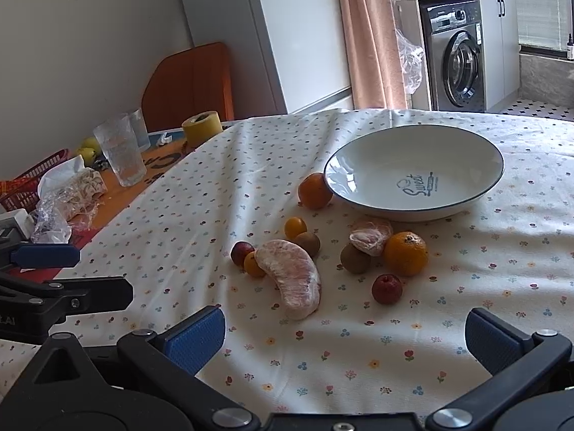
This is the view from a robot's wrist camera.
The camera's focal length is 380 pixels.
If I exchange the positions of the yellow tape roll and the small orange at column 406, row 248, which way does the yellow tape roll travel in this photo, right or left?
right
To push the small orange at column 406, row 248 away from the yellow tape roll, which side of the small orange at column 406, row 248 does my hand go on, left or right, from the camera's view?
left
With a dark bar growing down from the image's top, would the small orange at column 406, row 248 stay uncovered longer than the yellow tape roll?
yes
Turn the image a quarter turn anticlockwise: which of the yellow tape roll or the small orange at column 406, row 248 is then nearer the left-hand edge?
the yellow tape roll
